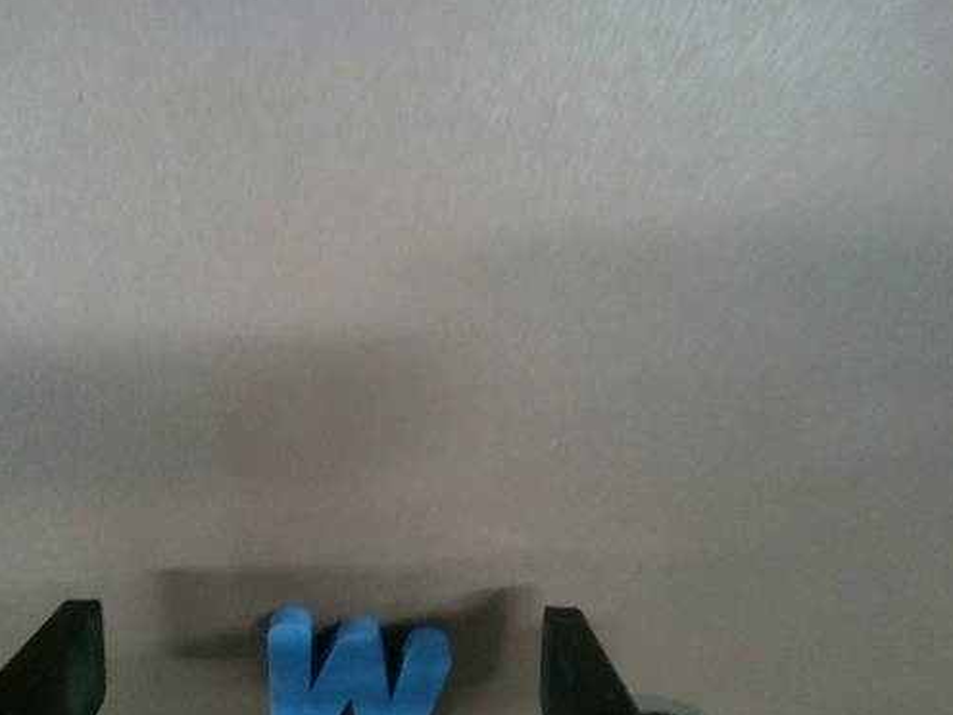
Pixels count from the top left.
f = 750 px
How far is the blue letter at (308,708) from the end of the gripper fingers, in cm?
My estimate: 1.5 centimetres.

